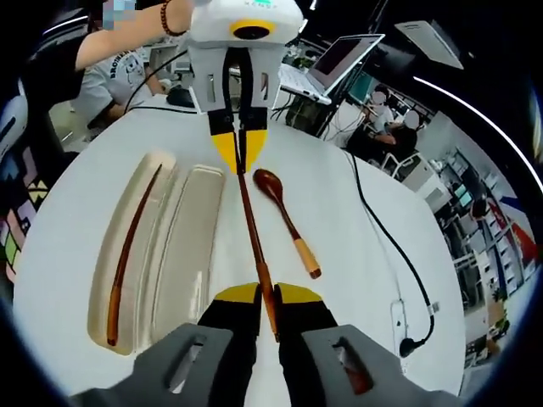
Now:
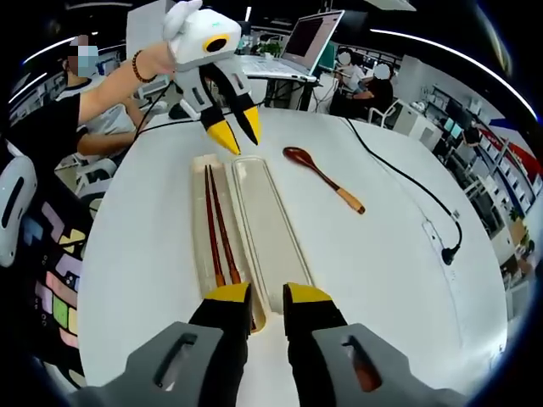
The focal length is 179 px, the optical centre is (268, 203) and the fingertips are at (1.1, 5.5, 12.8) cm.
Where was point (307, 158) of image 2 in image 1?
[277, 191]
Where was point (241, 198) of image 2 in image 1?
[177, 214]
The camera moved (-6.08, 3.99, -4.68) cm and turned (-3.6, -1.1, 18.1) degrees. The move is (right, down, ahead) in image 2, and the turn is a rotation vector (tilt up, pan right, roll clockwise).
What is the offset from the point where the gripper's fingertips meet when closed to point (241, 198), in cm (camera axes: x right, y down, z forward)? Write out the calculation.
Same point in image 1: (177, 214)
Lens distortion: too large to triangulate
Depth ≈ 23.7 cm
Right of the camera = (x − centre x) × depth / focal length = (241 − 268) × 23.7 / 179 = -3.6 cm
Down from the camera = (y − centre y) × depth / focal length = (198 − 203) × 23.7 / 179 = -0.7 cm
Offset = (right, down, depth) − fingertips = (-3.6, -0.7, 23.7) − (1.1, 5.5, 12.8) = (-4.7, -6.2, 10.9) cm
Between the fingers? no
